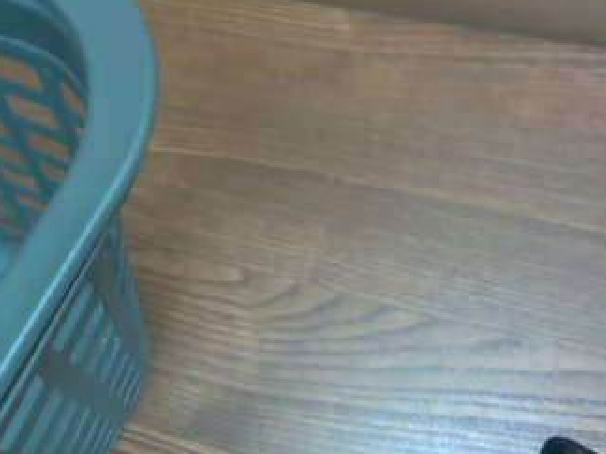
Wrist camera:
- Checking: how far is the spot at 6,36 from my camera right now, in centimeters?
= 19.7
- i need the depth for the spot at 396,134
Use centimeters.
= 48.9
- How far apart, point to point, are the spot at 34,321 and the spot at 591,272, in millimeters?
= 404
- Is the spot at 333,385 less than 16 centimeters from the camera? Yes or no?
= No
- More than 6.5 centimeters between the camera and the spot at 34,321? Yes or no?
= Yes
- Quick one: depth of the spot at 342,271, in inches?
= 17.2
